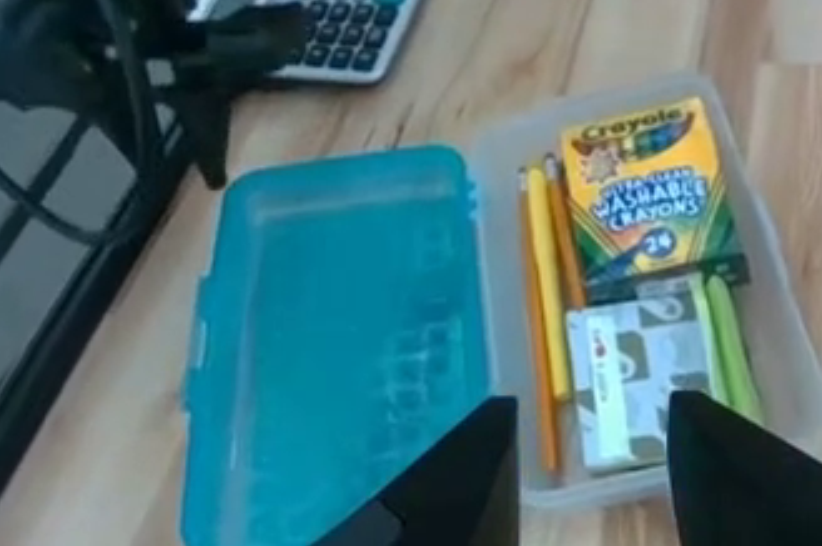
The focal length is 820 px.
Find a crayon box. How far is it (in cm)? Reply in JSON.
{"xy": [647, 204], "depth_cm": 38.1}
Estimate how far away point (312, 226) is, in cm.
48.4
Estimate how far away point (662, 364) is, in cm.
35.1
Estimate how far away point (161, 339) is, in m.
0.464
